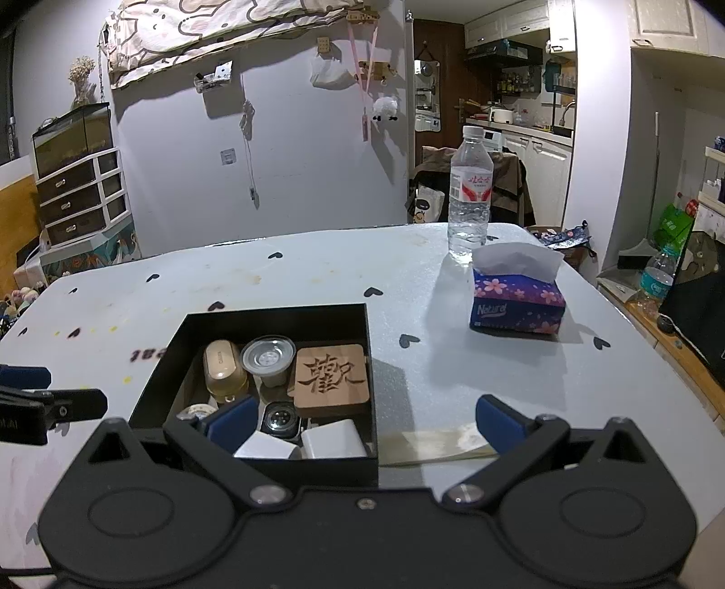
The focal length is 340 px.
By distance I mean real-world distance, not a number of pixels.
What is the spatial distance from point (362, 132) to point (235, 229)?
607mm

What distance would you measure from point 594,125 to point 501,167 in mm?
839

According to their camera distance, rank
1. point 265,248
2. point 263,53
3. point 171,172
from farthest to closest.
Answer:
1. point 171,172
2. point 263,53
3. point 265,248

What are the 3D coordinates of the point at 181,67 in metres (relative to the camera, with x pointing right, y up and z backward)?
(-0.679, 0.884, -0.820)

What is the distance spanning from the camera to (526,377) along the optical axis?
0.332 metres

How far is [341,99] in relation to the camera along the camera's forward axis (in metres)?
1.010

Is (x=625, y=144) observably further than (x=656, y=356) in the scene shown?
Yes

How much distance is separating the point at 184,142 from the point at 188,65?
1.006 ft

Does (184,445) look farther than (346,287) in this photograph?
No

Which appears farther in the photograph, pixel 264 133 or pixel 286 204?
pixel 286 204

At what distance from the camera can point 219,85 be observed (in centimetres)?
89.4

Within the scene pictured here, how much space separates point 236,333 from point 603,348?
446 mm

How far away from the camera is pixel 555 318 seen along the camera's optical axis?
0.364 meters

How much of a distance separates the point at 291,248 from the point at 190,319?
32.3 centimetres

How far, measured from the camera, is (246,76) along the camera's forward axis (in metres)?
0.904

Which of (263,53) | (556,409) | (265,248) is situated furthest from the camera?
(263,53)

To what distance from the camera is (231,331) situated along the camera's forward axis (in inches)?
13.54

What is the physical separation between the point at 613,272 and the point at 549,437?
1899mm

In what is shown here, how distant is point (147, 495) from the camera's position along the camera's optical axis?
0.146 feet

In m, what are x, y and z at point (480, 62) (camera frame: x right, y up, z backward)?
(1.074, 2.448, -2.476)

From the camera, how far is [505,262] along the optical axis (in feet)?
1.262

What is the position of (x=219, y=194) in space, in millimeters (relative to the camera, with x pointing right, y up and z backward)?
(-576, 455, -1140)

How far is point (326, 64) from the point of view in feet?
3.025
